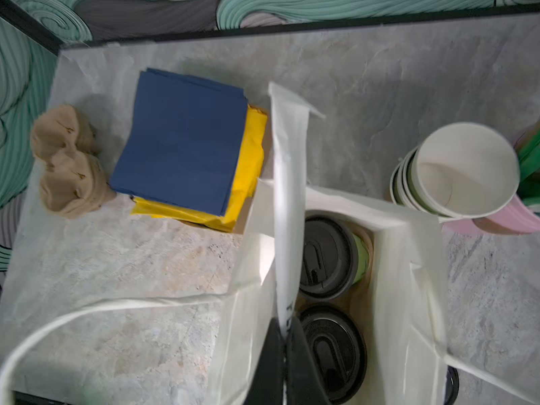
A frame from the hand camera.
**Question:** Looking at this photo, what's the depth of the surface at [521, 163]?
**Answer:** about 18.9 centimetres

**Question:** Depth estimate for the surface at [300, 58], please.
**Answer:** about 45.2 centimetres

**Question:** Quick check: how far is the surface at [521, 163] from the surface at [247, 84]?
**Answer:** about 43.4 centimetres

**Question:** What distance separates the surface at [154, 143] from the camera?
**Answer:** about 42.4 centimetres

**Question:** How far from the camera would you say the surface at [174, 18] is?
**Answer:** about 52.0 centimetres

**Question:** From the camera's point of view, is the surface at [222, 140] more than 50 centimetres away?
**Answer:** no

